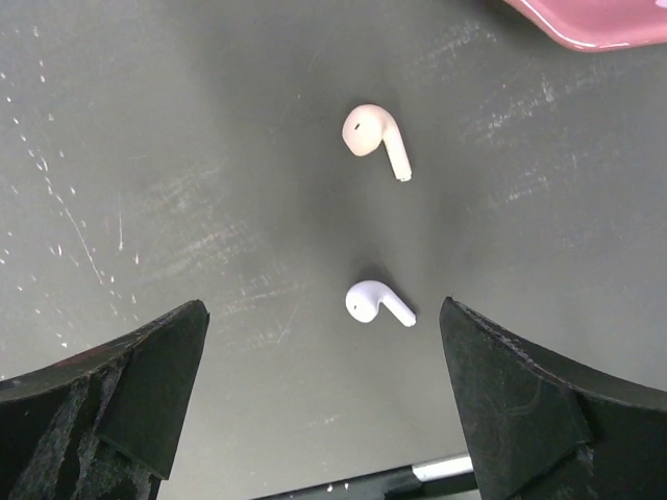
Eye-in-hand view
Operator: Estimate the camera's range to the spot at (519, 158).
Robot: 147 millimeters
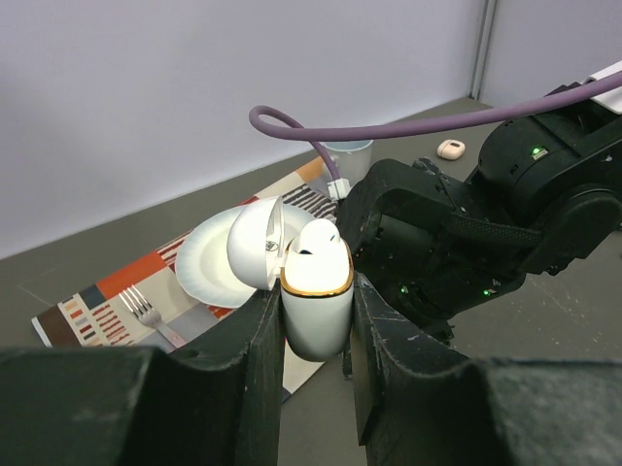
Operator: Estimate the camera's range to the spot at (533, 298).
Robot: 467 millimeters
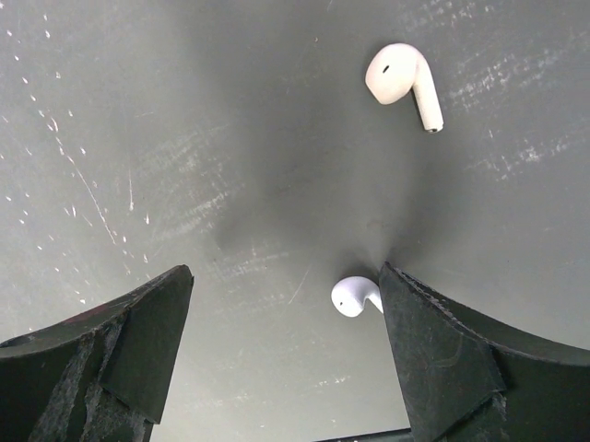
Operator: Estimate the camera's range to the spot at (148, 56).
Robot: 133 millimeters
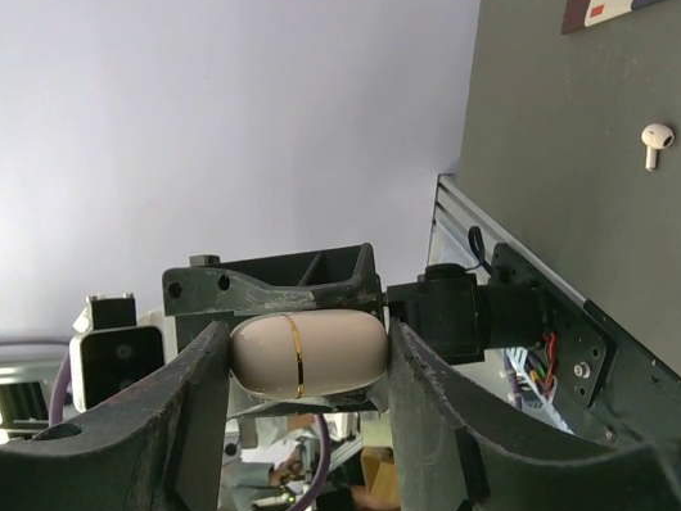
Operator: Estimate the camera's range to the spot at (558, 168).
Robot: 463 millimeters
